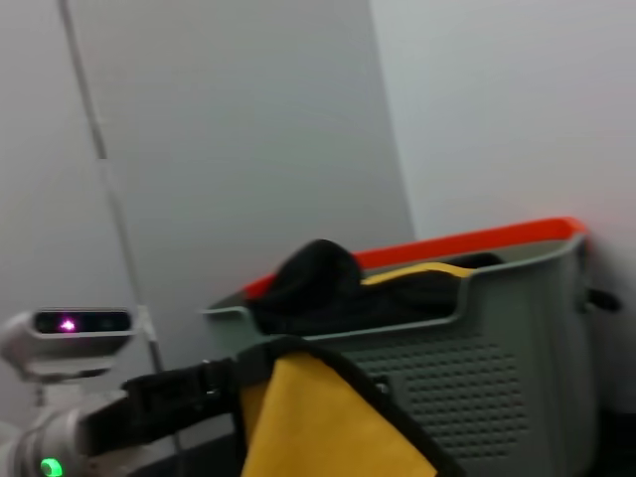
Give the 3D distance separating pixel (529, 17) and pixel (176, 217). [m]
Approx. 0.470 m.

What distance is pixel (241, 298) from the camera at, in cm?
Approx. 68.8 cm.

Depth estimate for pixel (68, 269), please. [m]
Approx. 0.726 m.

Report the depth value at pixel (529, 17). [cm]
Approx. 64.2 cm.

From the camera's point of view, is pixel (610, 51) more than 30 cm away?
Yes.

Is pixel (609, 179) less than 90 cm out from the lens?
Yes.

